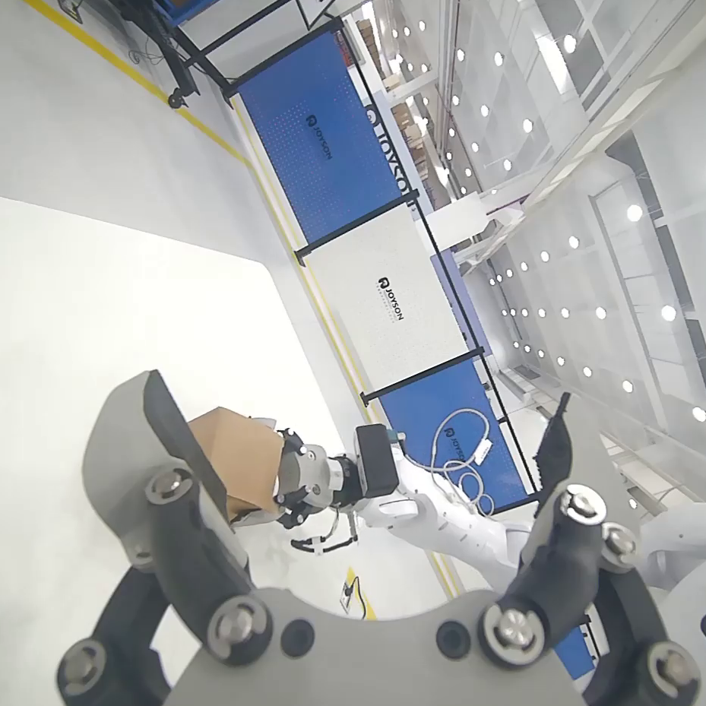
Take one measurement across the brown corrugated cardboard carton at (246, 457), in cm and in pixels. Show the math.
Physical size: about 10.4 cm
Endpoints: (225, 408), (270, 513)
Size in pixels = sqrt((270 - 225)^2 + (513 - 408)^2) = 114 px
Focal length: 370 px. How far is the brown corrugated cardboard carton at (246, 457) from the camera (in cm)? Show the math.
Distance from the camera = focal length * physical size / size in pixels = 370 * 10.4 / 114 = 33.8 cm
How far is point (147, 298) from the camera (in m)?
0.403
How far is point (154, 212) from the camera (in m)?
1.515
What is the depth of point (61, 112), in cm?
118.1
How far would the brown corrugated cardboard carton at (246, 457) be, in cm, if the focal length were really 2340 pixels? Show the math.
Distance from the camera = focal length * physical size / size in pixels = 2340 * 10.4 / 114 = 213.5 cm
